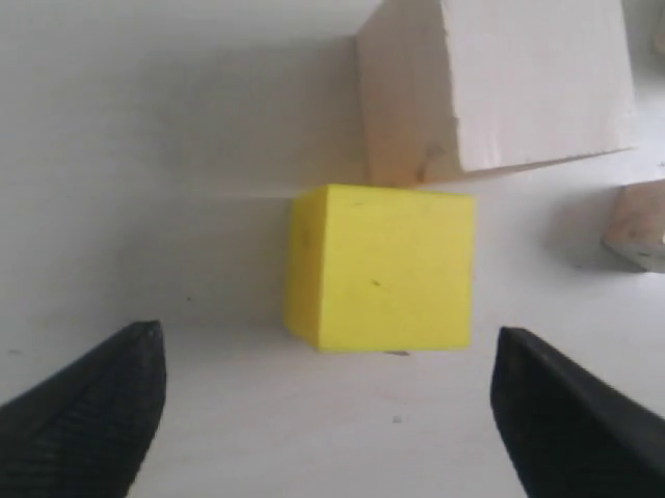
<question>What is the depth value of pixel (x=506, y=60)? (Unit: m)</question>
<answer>Around 0.177 metres.</answer>
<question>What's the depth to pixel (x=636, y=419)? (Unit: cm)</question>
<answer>Around 8.0 centimetres.</answer>
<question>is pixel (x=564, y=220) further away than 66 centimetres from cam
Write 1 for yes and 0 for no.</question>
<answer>0</answer>
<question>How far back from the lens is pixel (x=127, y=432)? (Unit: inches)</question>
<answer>Around 3.9 inches.</answer>
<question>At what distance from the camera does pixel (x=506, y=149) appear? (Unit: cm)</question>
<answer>Around 17.6 centimetres.</answer>
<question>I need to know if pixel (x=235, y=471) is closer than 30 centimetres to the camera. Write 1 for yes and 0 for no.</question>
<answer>1</answer>
